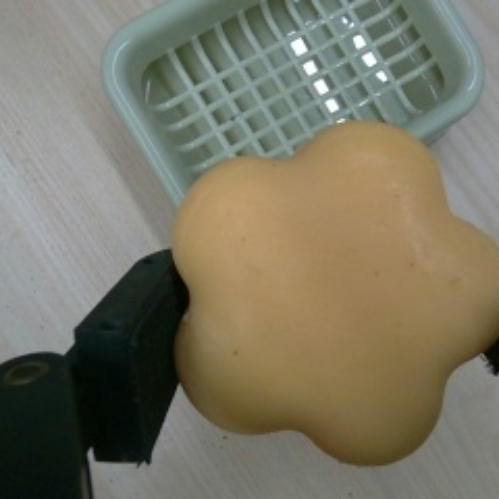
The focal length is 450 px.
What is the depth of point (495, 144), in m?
0.195
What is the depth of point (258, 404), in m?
0.075
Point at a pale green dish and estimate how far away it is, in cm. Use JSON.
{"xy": [235, 73], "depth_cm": 17.3}
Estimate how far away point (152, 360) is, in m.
0.073
